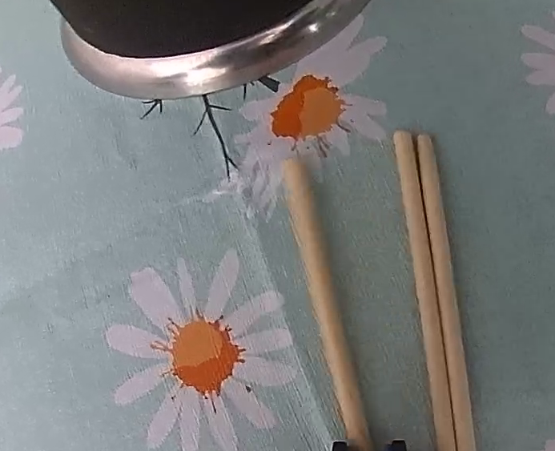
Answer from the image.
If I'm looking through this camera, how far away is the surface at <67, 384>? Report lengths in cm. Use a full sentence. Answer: The camera sees the surface at <67, 384> at a depth of 13.7cm.
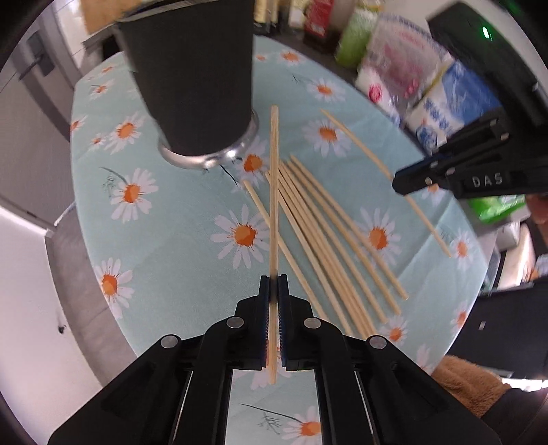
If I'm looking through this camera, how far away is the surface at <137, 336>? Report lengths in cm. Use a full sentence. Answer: The camera sees the surface at <137, 336> at a depth of 14.8cm.
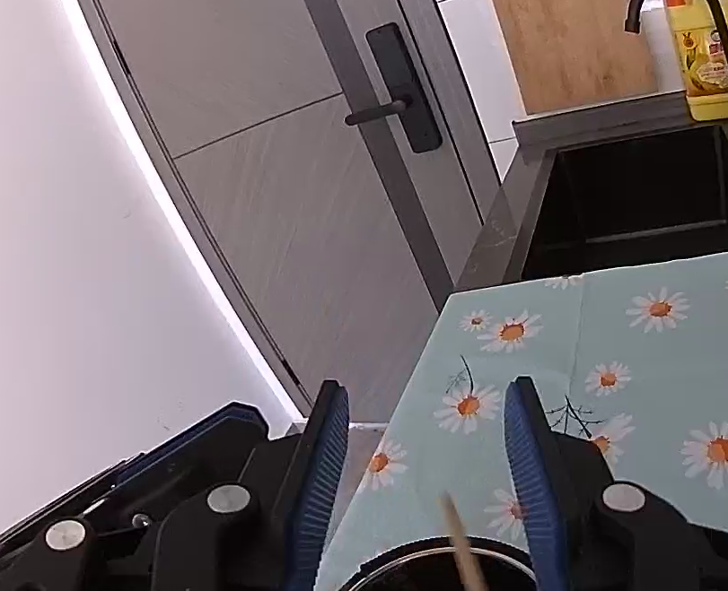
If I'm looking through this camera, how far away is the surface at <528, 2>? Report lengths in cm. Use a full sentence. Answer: The camera sees the surface at <528, 2> at a depth of 83.4cm.
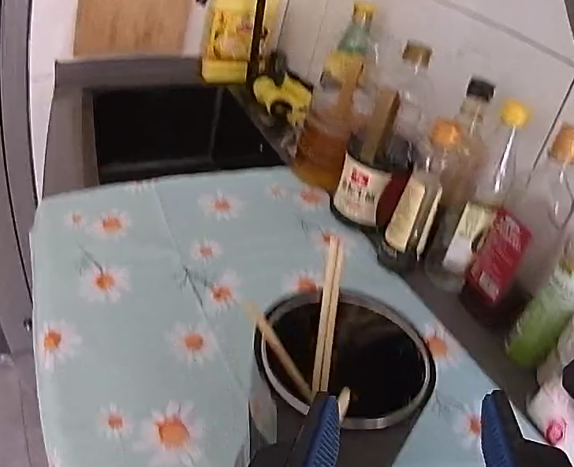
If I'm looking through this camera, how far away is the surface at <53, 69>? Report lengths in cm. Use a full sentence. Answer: The camera sees the surface at <53, 69> at a depth of 97.2cm.
